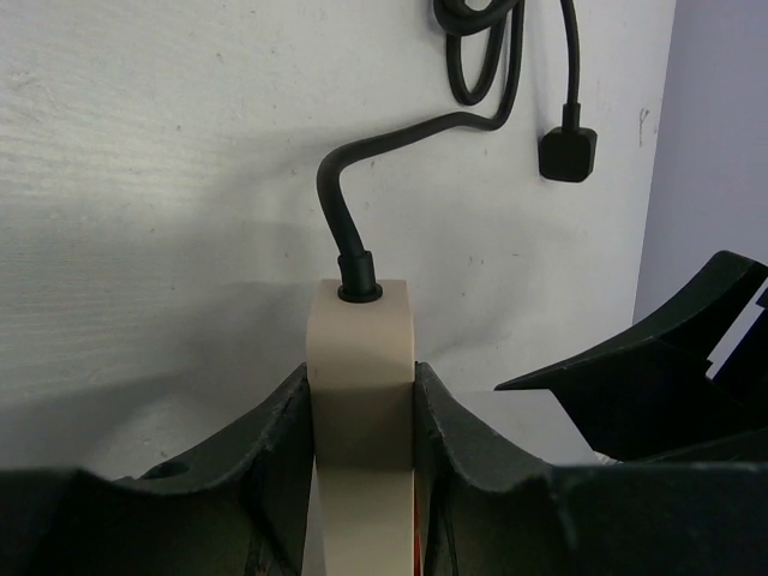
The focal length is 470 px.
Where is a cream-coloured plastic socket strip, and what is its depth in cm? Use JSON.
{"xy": [361, 363], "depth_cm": 12.0}
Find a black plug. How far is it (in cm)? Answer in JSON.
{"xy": [567, 149], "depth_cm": 32.3}
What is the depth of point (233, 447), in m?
0.085
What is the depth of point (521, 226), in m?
0.326
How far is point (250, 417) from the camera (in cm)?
10.1
